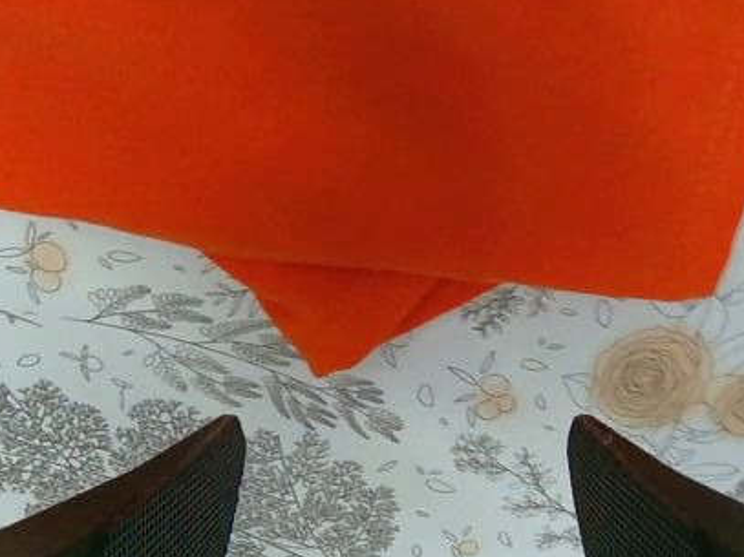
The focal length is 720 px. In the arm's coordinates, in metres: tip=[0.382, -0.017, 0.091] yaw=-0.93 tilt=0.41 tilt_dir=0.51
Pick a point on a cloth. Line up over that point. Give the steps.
Cloth: pixel (297, 86)
Going straight down, the gripper lands at: (393, 302)
Error right in the picture ~ -0.023 m
Error up in the picture ~ 0.060 m
Picture right, in the arm's axes = (cos(yaw), sin(yaw)) = (cos(-0.93), sin(-0.93)) = (0.598, -0.802)
Picture up, in the arm's axes = (-sin(yaw), cos(yaw)) = (0.802, 0.598)
Move = error right * picture right + error up * picture up = -0.023 * (0.598, -0.802) + 0.060 * (0.802, 0.598) = (0.034, 0.054) m
Goal = tip + move = (0.382, -0.017) + (0.034, 0.054) = (0.416, 0.037) m
Length of the move = sqrt(0.034**2 + 0.054**2) = 0.064 m
Lined up before the move (within 0.02 m)? 0.064 >= 0.02, so no
